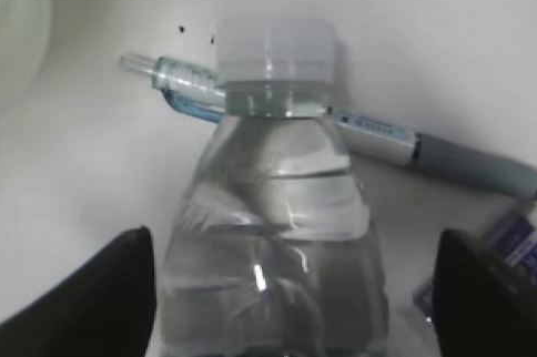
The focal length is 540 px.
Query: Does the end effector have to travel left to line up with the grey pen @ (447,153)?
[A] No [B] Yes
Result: [A]
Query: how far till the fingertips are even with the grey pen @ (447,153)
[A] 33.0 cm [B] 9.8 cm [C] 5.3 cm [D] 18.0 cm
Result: [C]
